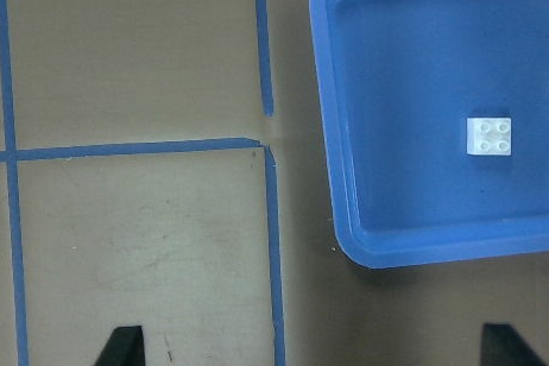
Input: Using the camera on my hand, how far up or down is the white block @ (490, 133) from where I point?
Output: 2.0 cm up
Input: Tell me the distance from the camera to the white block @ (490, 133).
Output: 48.2 cm
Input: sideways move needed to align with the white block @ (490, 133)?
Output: 17.5 cm right
